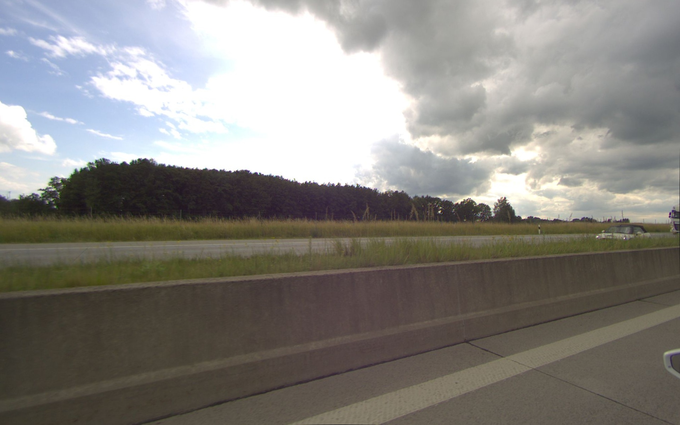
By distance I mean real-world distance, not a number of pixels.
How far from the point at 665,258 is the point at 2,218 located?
28.6 m

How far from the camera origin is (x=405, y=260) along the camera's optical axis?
4280 millimetres

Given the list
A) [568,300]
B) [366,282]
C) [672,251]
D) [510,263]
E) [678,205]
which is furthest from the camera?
[678,205]

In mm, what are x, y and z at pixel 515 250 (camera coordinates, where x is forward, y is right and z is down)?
(5518, 2735, 535)

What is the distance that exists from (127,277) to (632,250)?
8784 mm

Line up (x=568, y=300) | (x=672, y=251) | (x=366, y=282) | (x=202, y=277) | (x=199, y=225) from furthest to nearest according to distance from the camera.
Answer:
1. (x=199, y=225)
2. (x=672, y=251)
3. (x=568, y=300)
4. (x=366, y=282)
5. (x=202, y=277)

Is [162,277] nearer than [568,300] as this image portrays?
Yes

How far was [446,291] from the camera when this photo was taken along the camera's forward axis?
4266 mm

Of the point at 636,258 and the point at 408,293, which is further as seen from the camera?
the point at 636,258

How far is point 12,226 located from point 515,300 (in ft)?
80.7

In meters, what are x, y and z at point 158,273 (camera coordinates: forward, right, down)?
(3.09, -1.63, 0.49)

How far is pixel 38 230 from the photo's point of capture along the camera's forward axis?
63.1 ft

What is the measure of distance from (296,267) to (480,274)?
2.51 m

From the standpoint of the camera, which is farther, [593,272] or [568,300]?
[593,272]

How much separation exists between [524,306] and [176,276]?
14.8 feet

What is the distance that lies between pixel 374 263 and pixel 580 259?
4.15 m

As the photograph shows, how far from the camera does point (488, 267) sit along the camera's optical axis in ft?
15.4

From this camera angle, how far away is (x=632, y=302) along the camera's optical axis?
20.5ft

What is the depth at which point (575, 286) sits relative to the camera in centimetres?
581

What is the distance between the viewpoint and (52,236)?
1909 cm

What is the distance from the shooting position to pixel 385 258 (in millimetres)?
4108

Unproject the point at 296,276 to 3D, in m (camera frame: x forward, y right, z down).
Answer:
(3.25, -0.43, 0.55)

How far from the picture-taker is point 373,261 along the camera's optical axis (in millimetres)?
3998
